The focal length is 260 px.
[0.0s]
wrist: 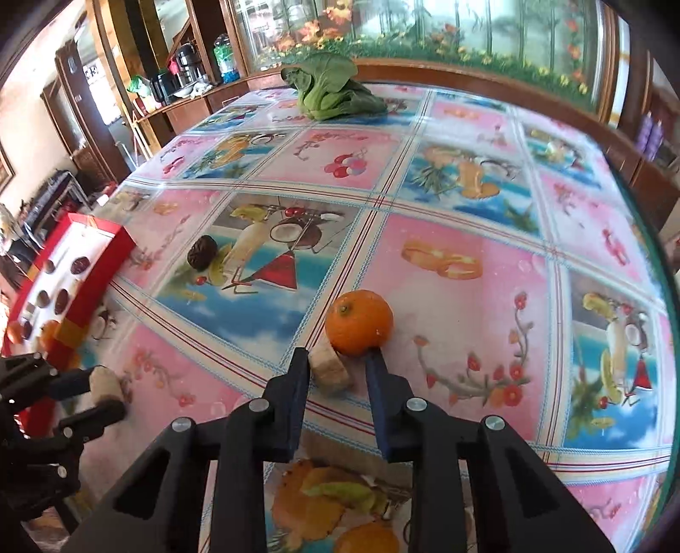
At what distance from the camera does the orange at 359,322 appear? 0.113 meters
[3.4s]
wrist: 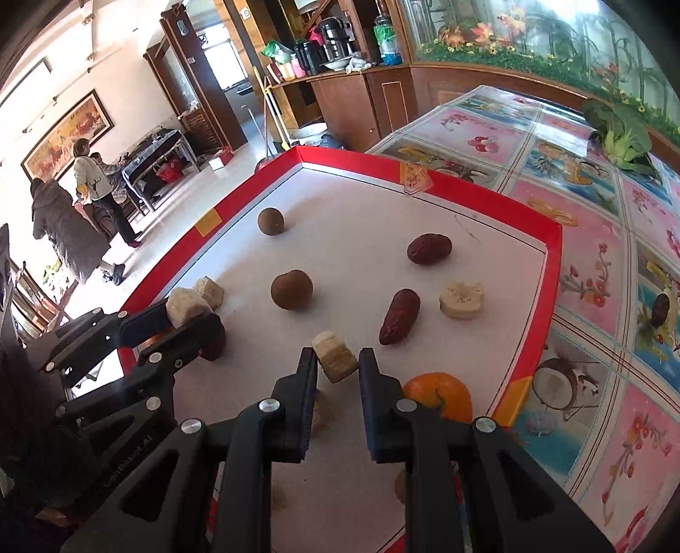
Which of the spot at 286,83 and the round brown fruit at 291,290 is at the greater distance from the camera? The spot at 286,83
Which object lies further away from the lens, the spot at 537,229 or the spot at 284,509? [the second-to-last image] The spot at 537,229
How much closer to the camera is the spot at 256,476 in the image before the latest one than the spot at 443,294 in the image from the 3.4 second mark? 0.081 meters
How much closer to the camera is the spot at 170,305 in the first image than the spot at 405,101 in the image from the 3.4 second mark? 0.917 meters
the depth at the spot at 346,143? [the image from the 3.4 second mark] 1.466 meters
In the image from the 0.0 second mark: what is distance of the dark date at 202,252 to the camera 0.177 meters
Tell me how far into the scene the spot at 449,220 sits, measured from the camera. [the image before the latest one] 0.172 meters
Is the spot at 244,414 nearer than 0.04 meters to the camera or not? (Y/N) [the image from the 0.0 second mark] N
